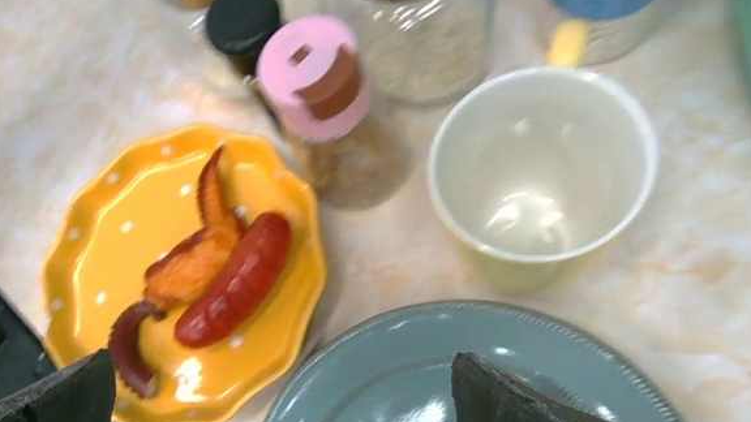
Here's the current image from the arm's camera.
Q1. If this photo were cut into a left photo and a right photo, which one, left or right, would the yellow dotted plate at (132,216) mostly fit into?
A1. Left

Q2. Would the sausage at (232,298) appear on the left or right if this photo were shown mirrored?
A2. Right

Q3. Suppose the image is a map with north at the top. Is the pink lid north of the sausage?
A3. Yes

